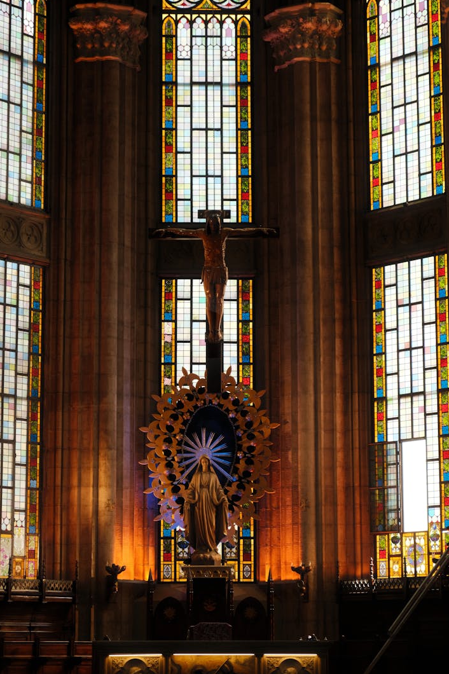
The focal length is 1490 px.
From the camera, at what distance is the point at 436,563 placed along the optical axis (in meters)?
26.1

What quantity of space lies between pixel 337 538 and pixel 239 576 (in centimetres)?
227

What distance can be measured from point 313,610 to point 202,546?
2.79 m

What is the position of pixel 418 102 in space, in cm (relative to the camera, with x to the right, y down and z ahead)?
(401, -486, 3092)

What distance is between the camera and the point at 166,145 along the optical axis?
3235 centimetres

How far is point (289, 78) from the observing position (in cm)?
3150

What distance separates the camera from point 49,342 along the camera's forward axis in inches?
1196

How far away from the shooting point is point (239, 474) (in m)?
29.1

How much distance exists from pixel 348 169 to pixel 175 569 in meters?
9.11

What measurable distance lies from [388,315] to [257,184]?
4.11 m

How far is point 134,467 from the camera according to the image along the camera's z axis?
3043 centimetres

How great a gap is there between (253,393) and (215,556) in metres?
3.49

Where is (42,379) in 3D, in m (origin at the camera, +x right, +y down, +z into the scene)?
(-3.69, 0.87, 30.29)

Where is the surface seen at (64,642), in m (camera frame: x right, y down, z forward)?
(-2.85, 5.45, 26.59)

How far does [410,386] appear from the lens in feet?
98.6

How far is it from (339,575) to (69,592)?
5293 millimetres

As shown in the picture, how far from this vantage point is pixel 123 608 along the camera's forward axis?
29.2 meters

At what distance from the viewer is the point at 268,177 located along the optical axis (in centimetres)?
3198
